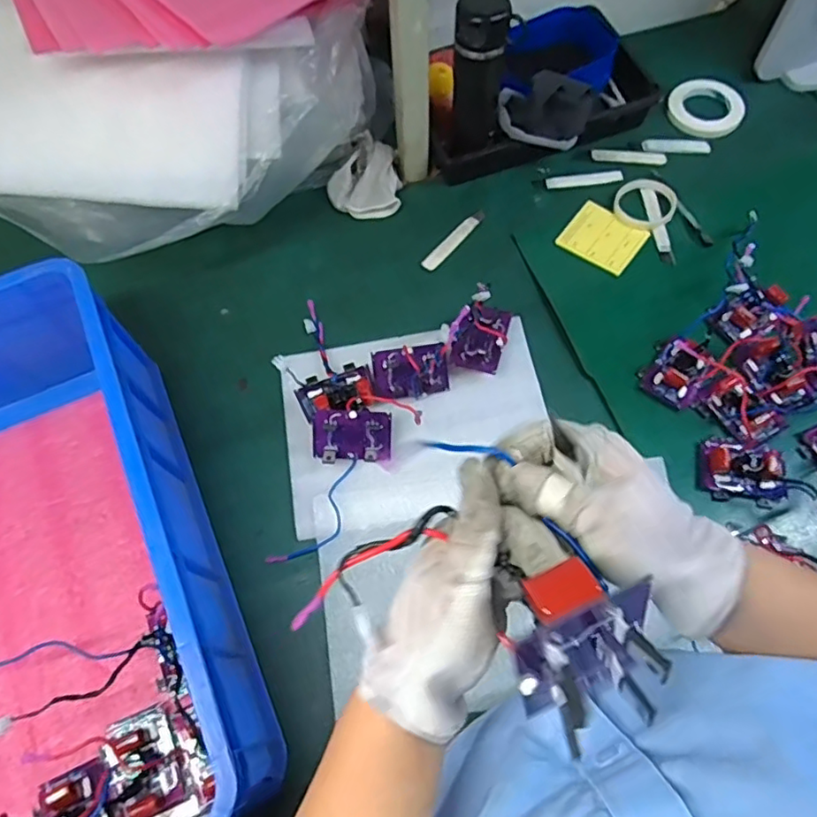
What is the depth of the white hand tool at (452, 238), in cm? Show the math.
Opposite edges: (424, 269), (481, 213)
Real size parallel to the image plane ≈ 12.2 cm
Size in pixels = √((481 - 424)² + (269 - 213)²) = 80 px
Focal length ≈ 590 px
Depth = focal length × real size / size in pixels = 590 × 12.2 / 80 = 90.0 cm
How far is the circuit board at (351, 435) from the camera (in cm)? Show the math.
Opposite edges: (312, 435), (391, 435)
Real size parallel to the image plane ≈ 9.8 cm
Size in pixels = 391 - 312 = 79 px
Depth = focal length × real size / size in pixels = 590 × 9.8 / 79 = 73.2 cm
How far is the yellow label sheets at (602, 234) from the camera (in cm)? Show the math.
Opposite edges: (569, 221), (635, 257)
Real size parallel to the image plane ≈ 11.1 cm
Size in pixels = √((635 - 569)² + (257 - 221)²) = 75 px
Depth = focal length × real size / size in pixels = 590 × 11.1 / 75 = 87.3 cm
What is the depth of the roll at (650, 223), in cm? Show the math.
Opposite edges: (613, 202), (678, 202)
Real size parallel to the image plane ≈ 9.9 cm
Size in pixels = 678 - 613 = 65 px
Depth = focal length × real size / size in pixels = 590 × 9.9 / 65 = 89.9 cm
